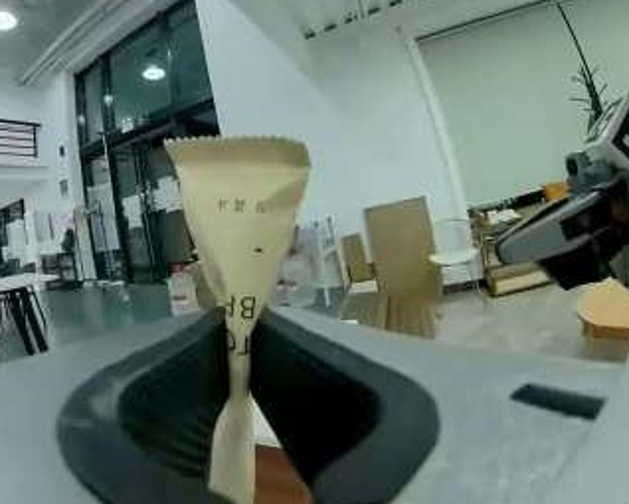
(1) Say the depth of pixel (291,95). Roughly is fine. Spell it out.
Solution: three hundred one centimetres
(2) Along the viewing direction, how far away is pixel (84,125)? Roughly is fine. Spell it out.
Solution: four hundred forty-one centimetres
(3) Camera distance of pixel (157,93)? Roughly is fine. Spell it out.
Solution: three hundred eighty-six centimetres
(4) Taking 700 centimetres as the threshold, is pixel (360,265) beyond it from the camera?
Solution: nope
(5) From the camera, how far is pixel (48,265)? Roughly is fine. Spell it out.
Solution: four hundred fifty-five centimetres
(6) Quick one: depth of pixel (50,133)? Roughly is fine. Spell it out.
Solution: four hundred twenty-four centimetres
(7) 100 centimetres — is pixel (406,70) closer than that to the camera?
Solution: nope
